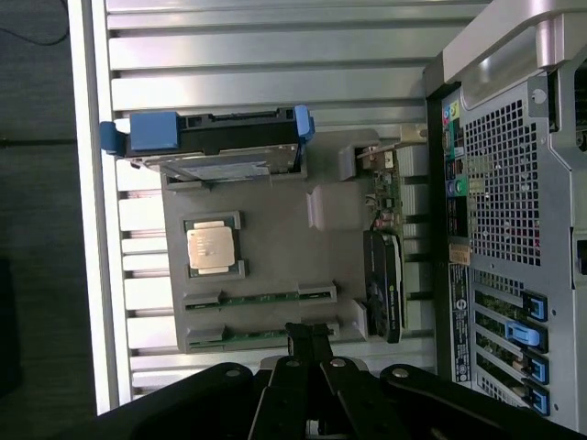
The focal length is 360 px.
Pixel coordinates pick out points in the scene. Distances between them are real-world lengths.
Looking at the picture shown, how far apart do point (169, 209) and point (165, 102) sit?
107mm

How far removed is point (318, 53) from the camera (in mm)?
363

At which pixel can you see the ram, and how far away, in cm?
[257,299], 34.5 cm

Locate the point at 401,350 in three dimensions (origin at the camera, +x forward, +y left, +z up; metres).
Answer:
(0.373, -0.113, -0.131)

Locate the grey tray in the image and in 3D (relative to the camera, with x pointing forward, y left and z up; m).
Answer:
[275, 247], at (0.357, 0.017, -0.022)

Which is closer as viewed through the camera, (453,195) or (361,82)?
(453,195)

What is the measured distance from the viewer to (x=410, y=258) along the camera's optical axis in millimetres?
372

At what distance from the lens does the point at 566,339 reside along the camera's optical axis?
21.0cm

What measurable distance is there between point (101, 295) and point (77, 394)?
3.698 feet

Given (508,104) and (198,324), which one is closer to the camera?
(508,104)

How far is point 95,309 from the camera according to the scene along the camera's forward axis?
362mm

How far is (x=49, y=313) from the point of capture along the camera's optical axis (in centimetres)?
120.5

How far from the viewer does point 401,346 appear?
0.373 m

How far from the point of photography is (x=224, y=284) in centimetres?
35.5

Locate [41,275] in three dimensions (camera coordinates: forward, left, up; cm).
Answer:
(120.2, 84.4, -17.3)

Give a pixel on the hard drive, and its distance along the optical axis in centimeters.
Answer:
(219, 164), 24.1 centimeters

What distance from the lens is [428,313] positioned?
0.374 metres

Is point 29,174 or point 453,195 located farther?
point 29,174

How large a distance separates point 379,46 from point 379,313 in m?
0.263

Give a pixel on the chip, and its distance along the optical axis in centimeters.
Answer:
(210,245), 34.1 centimeters

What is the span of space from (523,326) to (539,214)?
2.99 inches
